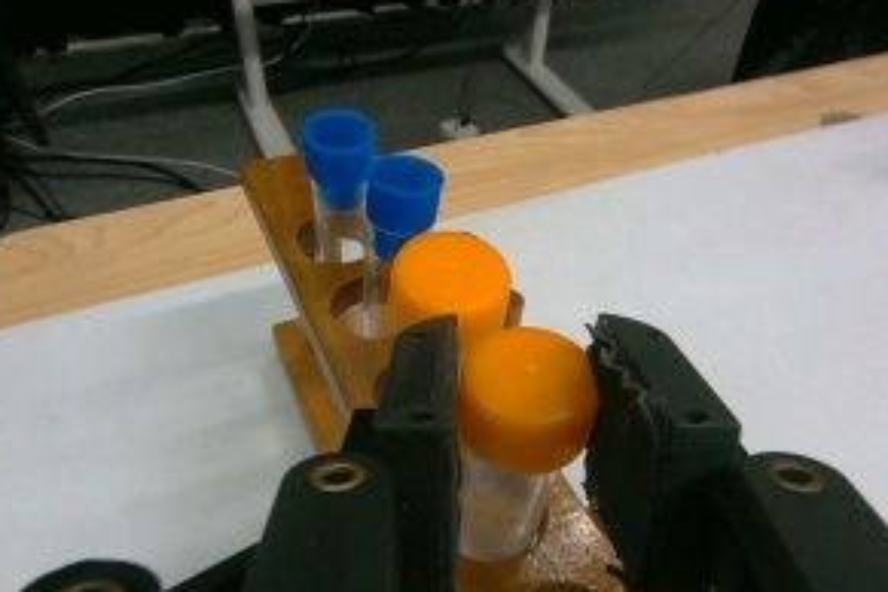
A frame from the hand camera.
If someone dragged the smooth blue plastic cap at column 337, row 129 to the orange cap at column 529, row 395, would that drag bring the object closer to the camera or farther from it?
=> closer
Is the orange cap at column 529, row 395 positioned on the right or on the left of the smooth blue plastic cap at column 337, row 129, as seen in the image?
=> right
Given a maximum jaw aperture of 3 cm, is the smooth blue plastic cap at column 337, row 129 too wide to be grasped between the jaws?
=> No.
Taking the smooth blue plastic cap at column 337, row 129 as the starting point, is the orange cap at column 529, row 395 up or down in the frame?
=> down
